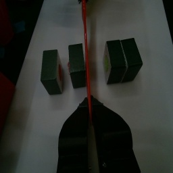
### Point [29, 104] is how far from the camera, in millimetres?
145 mm

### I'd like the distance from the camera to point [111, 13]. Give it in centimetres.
19.2 cm

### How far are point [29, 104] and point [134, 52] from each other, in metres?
0.148 m

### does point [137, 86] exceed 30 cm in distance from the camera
no

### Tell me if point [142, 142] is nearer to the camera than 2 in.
no

